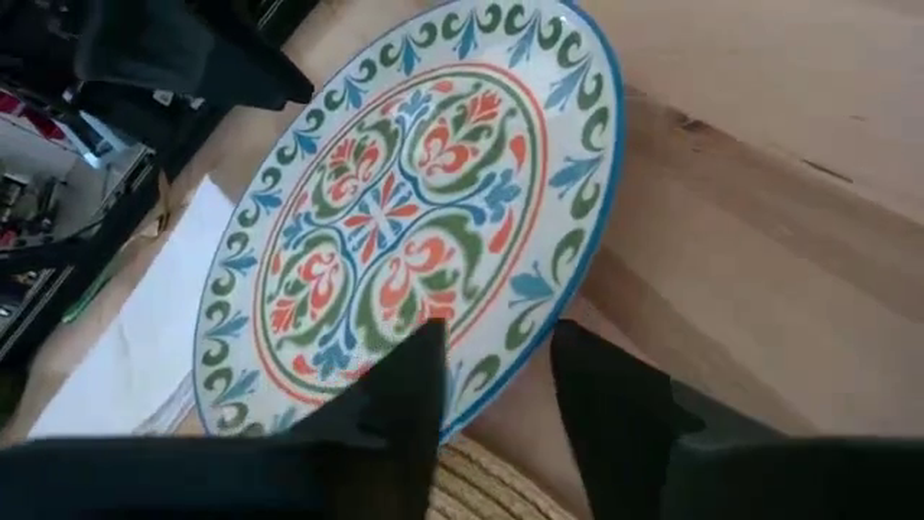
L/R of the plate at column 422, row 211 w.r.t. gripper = Left.
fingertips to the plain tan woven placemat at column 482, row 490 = 4cm.
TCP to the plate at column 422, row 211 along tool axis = 7cm.
